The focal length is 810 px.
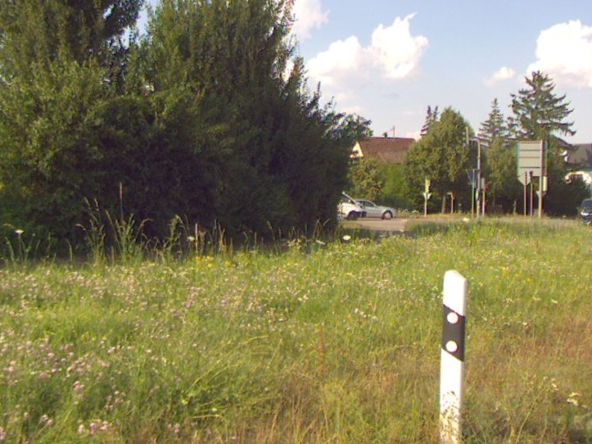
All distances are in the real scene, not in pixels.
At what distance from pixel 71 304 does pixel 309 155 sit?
1742 centimetres

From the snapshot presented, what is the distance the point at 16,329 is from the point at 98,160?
1055cm

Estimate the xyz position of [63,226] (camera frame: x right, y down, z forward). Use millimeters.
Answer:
(-4732, 99, 16089)

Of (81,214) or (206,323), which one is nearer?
(206,323)

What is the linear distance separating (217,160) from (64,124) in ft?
16.3

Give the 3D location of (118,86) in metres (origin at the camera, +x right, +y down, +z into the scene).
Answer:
(-4.13, -3.01, 18.44)

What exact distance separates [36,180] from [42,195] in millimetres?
695

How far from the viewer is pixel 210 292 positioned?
7.76 meters

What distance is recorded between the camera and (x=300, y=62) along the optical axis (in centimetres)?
2983

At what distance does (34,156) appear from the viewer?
15546 millimetres

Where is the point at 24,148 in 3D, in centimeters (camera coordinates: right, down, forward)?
(-538, -140, 1561)

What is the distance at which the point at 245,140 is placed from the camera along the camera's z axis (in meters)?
21.0

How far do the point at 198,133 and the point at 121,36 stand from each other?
3.81 m

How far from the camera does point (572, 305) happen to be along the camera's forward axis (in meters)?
9.39

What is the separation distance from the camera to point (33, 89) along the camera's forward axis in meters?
16.0

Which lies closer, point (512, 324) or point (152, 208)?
point (512, 324)

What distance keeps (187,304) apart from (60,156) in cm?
971

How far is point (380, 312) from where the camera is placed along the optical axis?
7861 mm

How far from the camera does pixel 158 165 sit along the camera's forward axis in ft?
58.6

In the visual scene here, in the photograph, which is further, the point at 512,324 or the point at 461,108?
the point at 461,108

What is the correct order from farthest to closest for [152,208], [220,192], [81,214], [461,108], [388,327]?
[461,108] > [220,192] > [152,208] > [81,214] > [388,327]

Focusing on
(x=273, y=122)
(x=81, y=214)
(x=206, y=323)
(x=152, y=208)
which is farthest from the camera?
(x=273, y=122)

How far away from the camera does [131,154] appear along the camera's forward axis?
55.5ft
